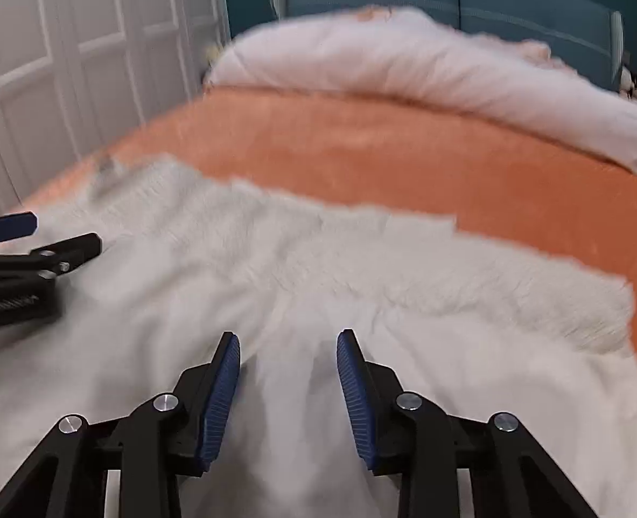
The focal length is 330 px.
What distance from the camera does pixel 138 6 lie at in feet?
3.614

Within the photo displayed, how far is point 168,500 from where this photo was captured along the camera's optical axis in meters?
0.046

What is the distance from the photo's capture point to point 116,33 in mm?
1062

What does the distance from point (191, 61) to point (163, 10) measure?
15.22 inches

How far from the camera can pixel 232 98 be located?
89.1cm

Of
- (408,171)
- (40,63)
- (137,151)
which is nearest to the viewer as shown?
(408,171)

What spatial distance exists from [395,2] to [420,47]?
95.1cm

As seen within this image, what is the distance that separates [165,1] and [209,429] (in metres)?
2.004

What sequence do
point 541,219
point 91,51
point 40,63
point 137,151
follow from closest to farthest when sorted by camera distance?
point 541,219 < point 137,151 < point 40,63 < point 91,51

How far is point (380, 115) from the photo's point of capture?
710mm

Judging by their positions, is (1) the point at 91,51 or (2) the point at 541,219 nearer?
(2) the point at 541,219

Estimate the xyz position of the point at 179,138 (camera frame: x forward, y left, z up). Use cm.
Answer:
(65.8, 30.8, 27.2)

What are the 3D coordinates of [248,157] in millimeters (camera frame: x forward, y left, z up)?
(553, 121, 180)

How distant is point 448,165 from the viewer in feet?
1.672

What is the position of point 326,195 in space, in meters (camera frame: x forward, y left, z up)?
(0.451, -0.011, 0.087)

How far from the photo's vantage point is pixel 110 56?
1094mm

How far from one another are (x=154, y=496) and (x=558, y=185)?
65.4cm

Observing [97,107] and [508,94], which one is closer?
[508,94]

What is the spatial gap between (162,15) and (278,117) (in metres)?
1.339

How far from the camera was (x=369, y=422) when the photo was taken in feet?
0.250

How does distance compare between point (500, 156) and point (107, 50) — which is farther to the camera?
point (107, 50)

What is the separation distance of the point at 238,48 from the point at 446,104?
2.186 ft

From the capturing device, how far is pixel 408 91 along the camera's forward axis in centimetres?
71.6
